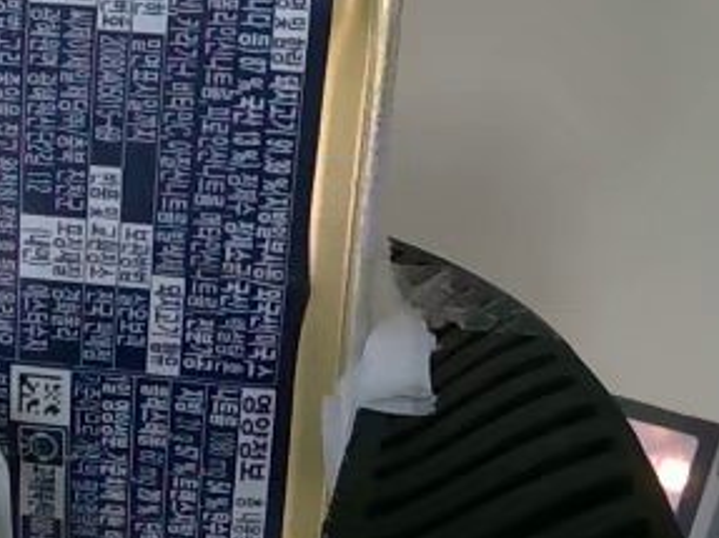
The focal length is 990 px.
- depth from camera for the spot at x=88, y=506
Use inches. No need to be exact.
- I'd estimate 4 inches.
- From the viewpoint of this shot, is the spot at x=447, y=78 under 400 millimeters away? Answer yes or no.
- Yes.
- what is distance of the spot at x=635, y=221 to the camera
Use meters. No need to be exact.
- About 0.23 meters.
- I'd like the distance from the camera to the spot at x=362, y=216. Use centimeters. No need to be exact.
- Looks like 10 centimeters.
